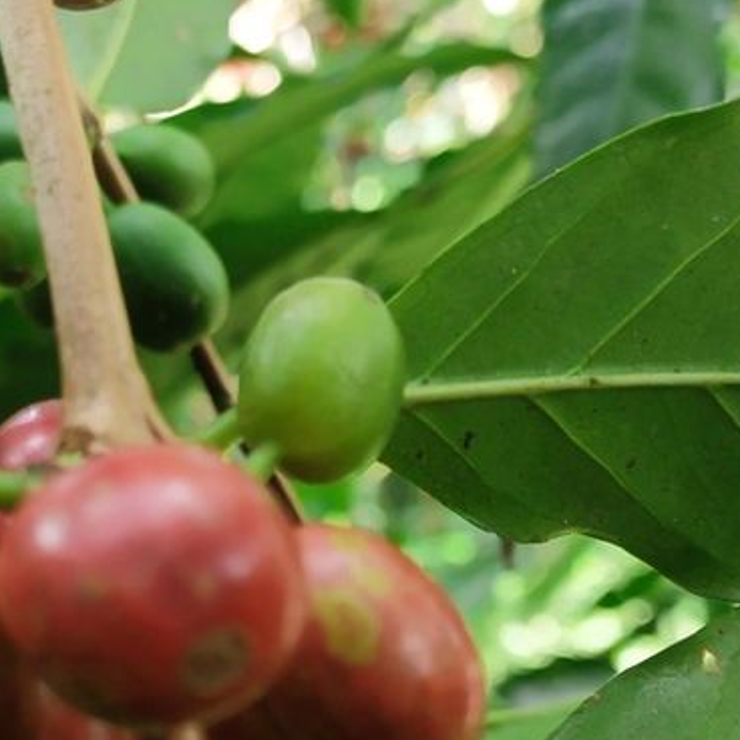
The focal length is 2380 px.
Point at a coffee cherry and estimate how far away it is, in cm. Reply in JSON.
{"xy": [153, 588], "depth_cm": 11.0}
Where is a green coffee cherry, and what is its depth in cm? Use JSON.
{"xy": [322, 379], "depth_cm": 12.6}
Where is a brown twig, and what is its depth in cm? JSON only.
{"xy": [228, 399], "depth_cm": 15.5}
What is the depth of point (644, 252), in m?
0.158
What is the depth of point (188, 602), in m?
0.110
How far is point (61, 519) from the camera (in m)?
0.111
